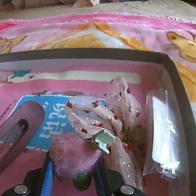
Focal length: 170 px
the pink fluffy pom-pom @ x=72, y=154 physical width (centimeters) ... 3
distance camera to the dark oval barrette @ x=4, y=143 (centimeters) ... 16
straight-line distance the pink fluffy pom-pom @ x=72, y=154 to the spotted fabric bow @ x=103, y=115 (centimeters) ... 4
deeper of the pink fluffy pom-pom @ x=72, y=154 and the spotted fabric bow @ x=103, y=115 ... spotted fabric bow
